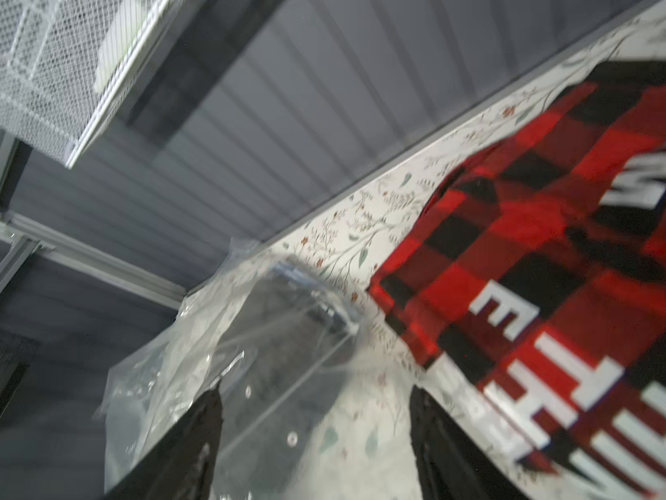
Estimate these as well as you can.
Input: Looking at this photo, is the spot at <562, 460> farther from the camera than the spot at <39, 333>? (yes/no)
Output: no
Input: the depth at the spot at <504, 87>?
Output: Around 423 mm.
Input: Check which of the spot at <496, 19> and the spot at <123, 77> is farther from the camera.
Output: That's the spot at <496, 19>.
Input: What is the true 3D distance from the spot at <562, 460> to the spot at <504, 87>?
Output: Best guess: 439 mm.
